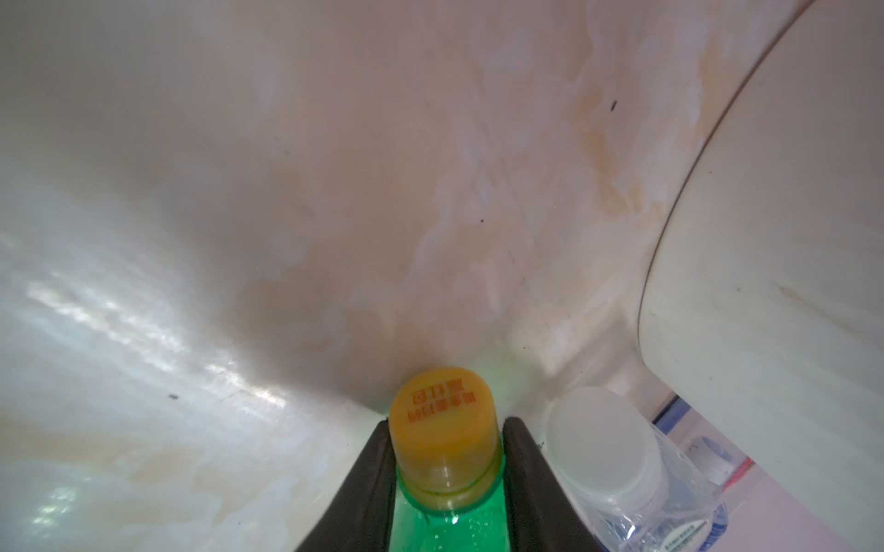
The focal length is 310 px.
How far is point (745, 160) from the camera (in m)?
0.110
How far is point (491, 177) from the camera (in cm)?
8.3
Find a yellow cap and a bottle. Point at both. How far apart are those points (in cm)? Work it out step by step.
Yellow cap: pixel (443, 416), depth ≈ 8.1 cm
Bottle: pixel (449, 510), depth ≈ 7.6 cm
Gap across the image ≈ 2.0 cm
Depth gap = 8.1 - 7.6 = 0.5 cm
Total distance = sqrt(gap across the image^2 + depth gap^2) = sqrt(2.0^2 + 0.5^2) = 2.1 cm
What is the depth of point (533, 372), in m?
0.136
